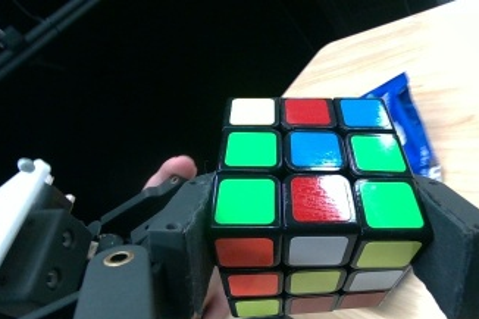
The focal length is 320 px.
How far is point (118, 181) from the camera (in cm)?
101.9
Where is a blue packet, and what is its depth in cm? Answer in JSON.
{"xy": [391, 91], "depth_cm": 30.0}
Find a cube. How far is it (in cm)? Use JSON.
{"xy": [321, 230], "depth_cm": 7.8}
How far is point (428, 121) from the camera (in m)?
0.325
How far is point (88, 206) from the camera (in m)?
0.977
